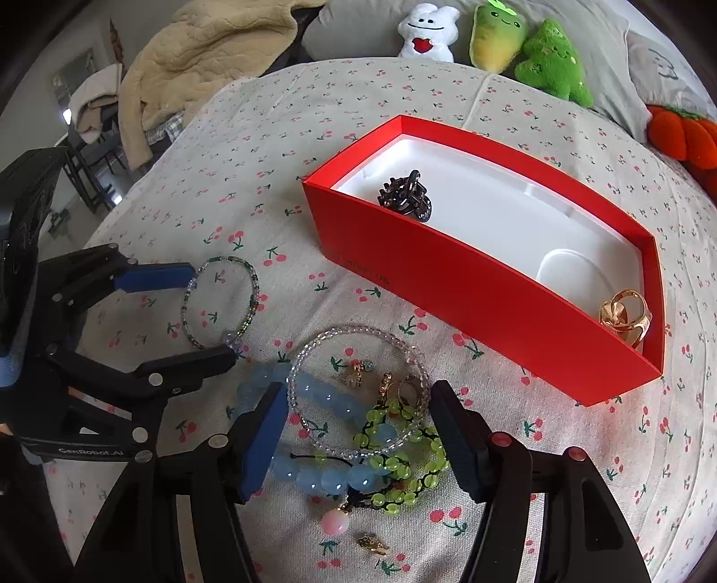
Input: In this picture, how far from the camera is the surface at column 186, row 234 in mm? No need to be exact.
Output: 184 mm.
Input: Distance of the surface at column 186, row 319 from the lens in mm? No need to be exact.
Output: It's 146 mm away.
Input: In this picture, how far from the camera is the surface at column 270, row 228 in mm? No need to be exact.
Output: Looks like 170 mm.
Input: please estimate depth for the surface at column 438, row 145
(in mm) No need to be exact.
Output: 141 mm or so.
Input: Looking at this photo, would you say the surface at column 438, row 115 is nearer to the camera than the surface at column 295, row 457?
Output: No.
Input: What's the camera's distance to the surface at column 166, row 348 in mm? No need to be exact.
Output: 140 mm, roughly.
